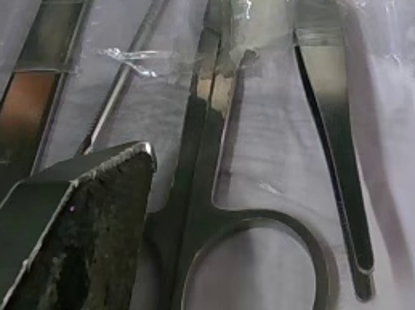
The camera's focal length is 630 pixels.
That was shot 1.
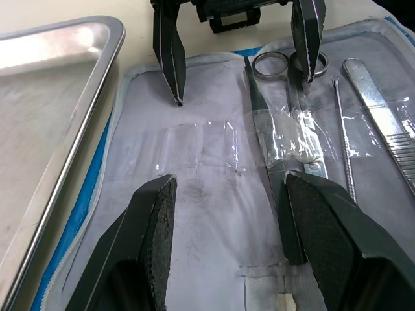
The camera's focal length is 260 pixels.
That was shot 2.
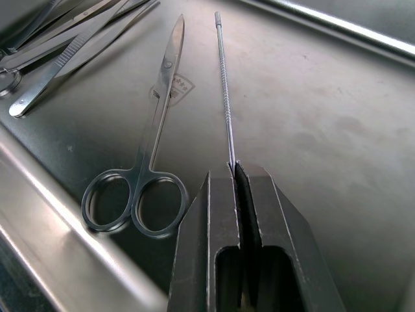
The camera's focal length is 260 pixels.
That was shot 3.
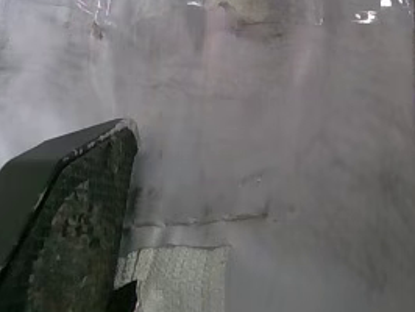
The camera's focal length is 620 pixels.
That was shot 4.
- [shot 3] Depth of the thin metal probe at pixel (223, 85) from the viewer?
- Around 14.7 centimeters.
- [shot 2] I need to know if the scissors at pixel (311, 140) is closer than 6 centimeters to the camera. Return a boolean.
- False
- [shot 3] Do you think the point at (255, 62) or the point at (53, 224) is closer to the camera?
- The point at (53, 224).
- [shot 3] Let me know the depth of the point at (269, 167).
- Around 11.9 centimeters.
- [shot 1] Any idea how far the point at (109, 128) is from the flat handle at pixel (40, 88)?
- Around 1.9 centimeters.
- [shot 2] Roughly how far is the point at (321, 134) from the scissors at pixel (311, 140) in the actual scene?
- Around 0.7 centimeters.
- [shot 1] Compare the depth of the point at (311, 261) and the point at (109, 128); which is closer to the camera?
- The point at (311, 261).
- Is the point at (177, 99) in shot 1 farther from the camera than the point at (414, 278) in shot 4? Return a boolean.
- True
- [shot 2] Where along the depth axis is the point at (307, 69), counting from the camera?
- Around 13.8 centimeters.
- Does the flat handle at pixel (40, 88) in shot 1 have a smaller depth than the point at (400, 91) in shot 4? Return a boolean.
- False
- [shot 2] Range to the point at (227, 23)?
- Around 18.9 centimeters.
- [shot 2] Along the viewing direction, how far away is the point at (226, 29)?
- Around 19.7 centimeters.
